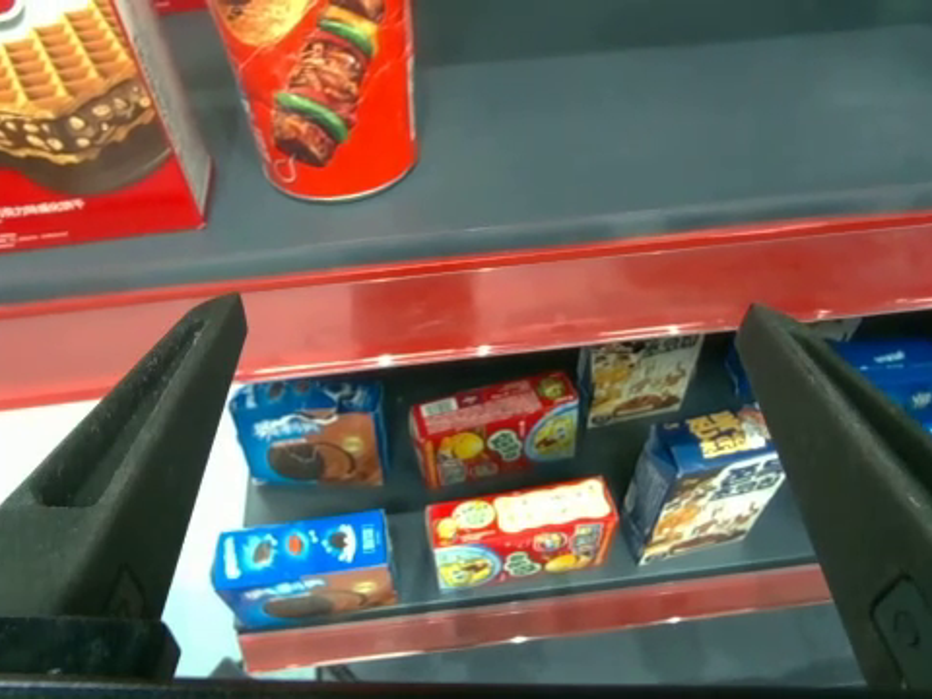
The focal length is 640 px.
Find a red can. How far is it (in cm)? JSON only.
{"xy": [321, 51], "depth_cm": 21.7}
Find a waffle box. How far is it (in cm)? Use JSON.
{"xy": [10, 99], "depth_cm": 20.4}
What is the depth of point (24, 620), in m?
0.063
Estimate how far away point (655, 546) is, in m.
0.564
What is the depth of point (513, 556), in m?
0.550
